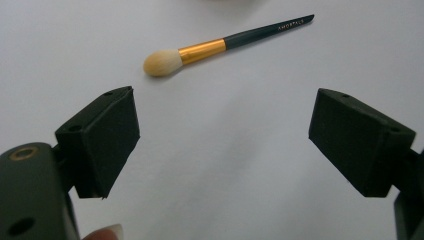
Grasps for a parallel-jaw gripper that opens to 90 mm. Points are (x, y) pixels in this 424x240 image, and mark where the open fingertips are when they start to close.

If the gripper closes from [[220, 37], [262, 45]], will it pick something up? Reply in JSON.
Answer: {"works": false, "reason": "slips"}

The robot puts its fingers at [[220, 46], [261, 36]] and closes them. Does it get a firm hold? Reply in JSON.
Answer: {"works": false, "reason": "too_narrow"}

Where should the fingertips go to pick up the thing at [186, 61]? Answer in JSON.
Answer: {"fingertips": [[226, 32], [241, 55]]}

